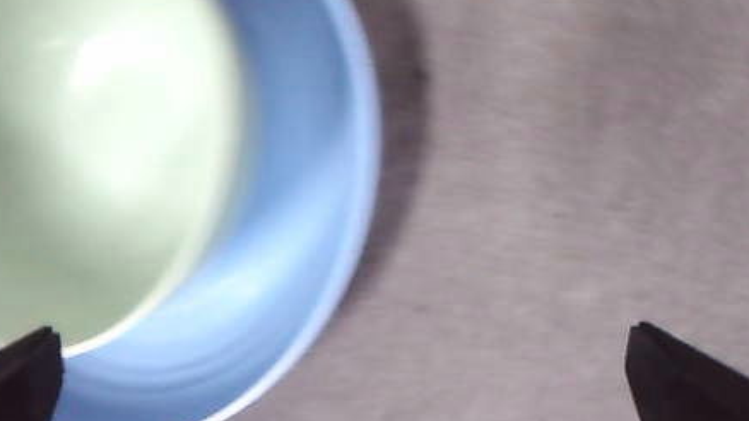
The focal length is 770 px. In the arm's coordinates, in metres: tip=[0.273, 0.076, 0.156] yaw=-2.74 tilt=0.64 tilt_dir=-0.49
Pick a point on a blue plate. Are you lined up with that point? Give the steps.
Blue plate: pixel (245, 317)
Going straight down, the gripper lands at: (525, 304)
Offset right in the image ≈ -0.099 m
Offset up in the image ≈ -0.008 m
Image right, in the arm's axes = (cos(yaw), sin(yaw)) = (cos(-2.74), sin(-2.74)) = (-0.920, -0.391)
Image up, in the arm's axes = (-sin(yaw), cos(yaw)) = (0.391, -0.920)
Move = offset right × image right + offset up × image up = -0.099 × (-0.920, -0.391) + (-0.008) × (0.391, -0.920) = (0.088, 0.046) m
New position = tip + move = (0.273, 0.076) + (0.088, 0.046) = (0.361, 0.122) m
Length of the move = √(0.088² + 0.046²) = 0.099 m
Lined up (within 0.02 m)? 0.099 ≥ 0.02, so no
